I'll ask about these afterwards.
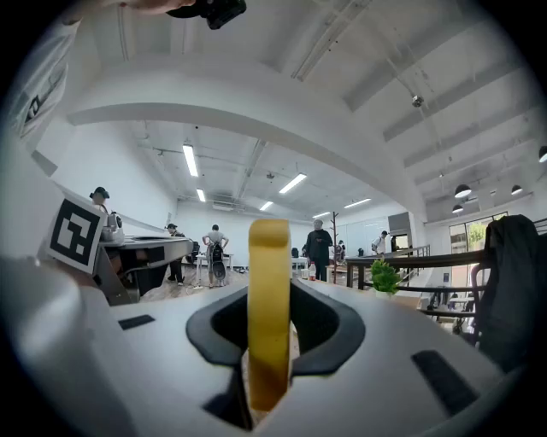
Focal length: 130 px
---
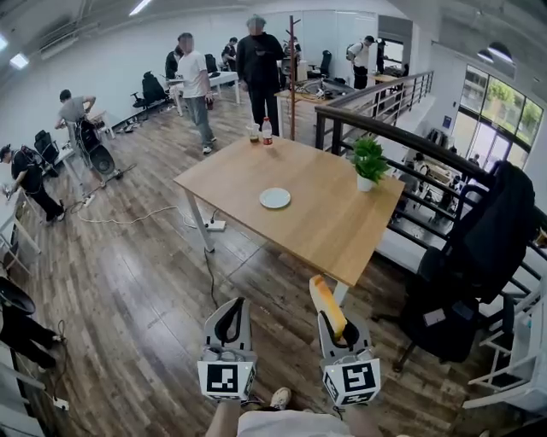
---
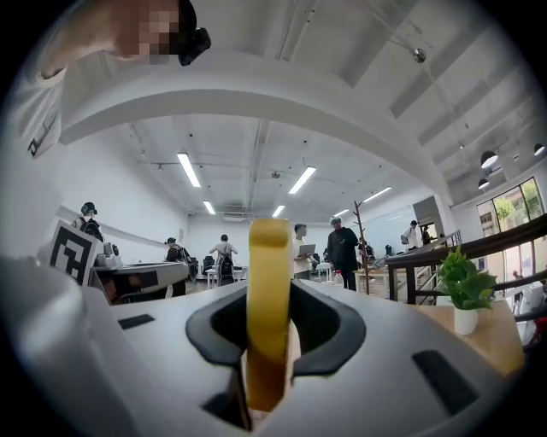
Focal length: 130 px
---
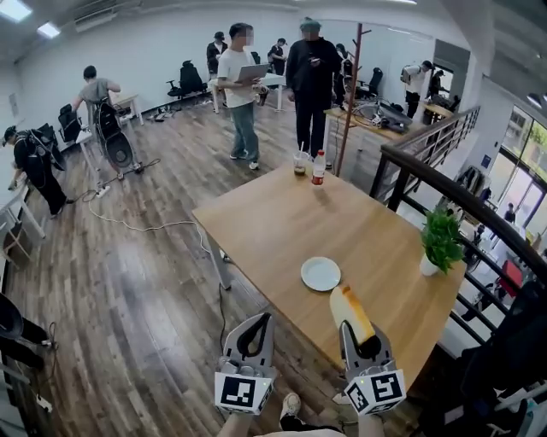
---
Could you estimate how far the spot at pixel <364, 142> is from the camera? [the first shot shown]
It's roughly 1.89 metres from the lens.

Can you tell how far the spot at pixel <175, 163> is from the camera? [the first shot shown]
The camera is 3.34 metres from the spot at pixel <175, 163>.

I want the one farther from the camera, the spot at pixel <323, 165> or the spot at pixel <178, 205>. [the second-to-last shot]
I'd go with the spot at pixel <178, 205>.

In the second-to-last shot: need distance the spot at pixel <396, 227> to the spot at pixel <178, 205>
Roughly 9.13 metres.

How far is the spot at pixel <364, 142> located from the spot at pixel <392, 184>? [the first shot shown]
Roughly 1.03 metres in a straight line.

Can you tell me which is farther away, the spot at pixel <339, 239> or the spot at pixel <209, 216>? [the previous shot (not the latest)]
The spot at pixel <209, 216> is deeper.

